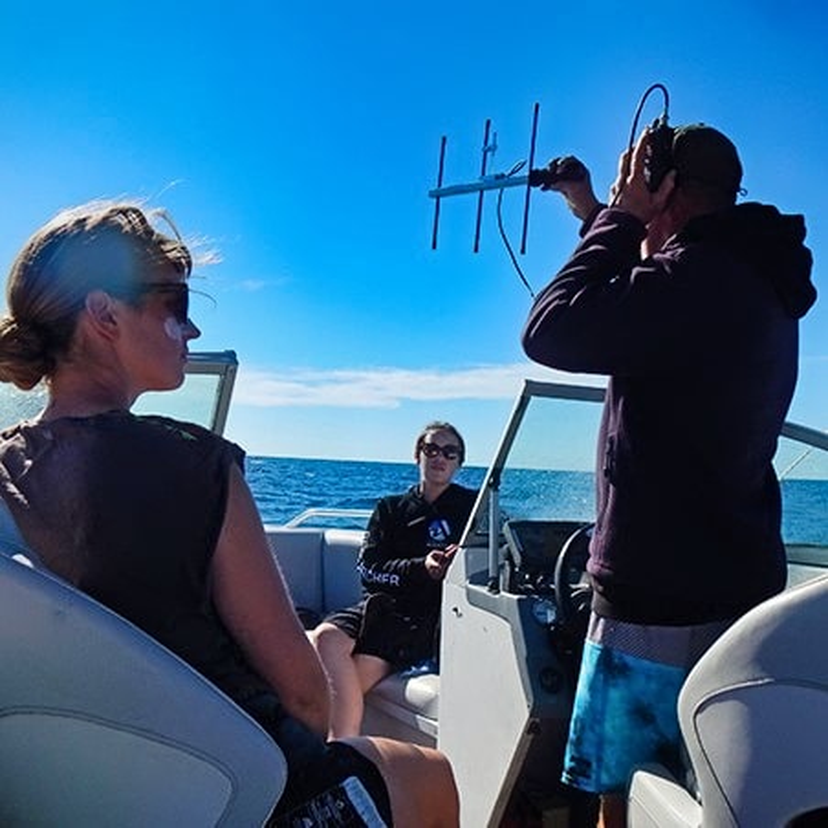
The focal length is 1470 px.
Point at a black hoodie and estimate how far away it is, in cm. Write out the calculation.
Pixel: (684, 402)
Endpoints: (684, 229), (684, 621)
Size in the image = 621 - 229 = 392 px
Real size ≈ 68.1 cm
Depth = focal length * real size / size in the image = 1470 * 68.1 / 392 = 255.4 cm
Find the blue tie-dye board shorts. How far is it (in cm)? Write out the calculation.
Pixel: (629, 700)
Endpoints: (587, 790), (665, 627)
Size in the image = sqrt((665 - 587)^2 + (790 - 627)^2) = 181 px
Real size ≈ 31.9 cm
Depth = focal length * real size / size in the image = 1470 * 31.9 / 181 = 259.1 cm
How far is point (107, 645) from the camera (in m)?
2.175
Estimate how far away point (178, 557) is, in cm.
238.6
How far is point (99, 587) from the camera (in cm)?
237.6
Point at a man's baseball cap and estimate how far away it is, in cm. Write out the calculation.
Pixel: (706, 158)
Endpoints: (675, 130), (740, 185)
Size in the image = sqrt((740 - 675)^2 + (185 - 130)^2) = 85 px
Real size ≈ 15.7 cm
Depth = focal length * real size / size in the image = 1470 * 15.7 / 85 = 271.5 cm
